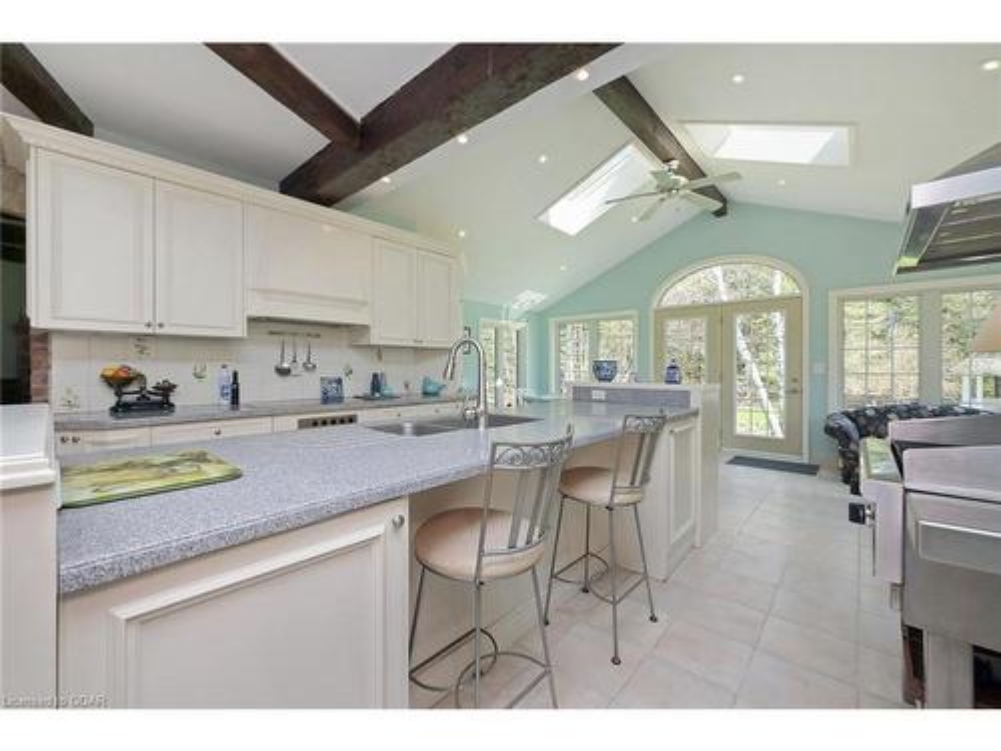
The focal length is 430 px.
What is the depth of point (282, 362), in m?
3.338
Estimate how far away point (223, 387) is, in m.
3.000
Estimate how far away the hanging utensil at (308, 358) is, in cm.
349.2
